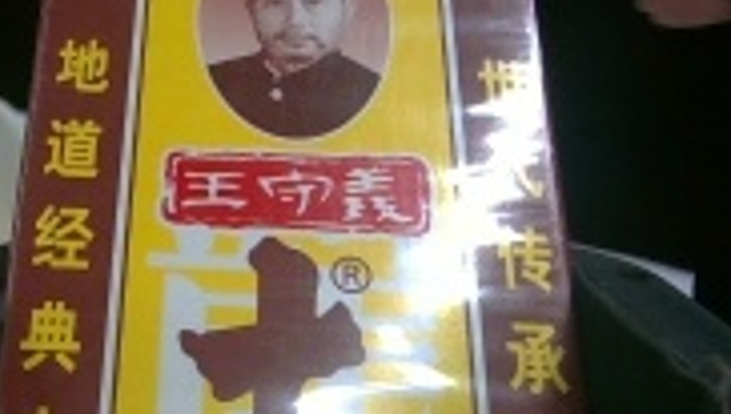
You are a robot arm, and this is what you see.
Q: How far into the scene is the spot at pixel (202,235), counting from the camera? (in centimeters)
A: 8.1 centimeters
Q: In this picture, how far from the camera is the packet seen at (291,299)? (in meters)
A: 0.080 meters
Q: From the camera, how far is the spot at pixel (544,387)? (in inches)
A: 3.2 inches
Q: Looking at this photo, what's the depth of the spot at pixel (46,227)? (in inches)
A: 3.1 inches
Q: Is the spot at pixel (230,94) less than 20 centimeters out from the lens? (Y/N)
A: Y
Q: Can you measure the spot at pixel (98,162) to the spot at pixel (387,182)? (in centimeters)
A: 2.8 centimeters
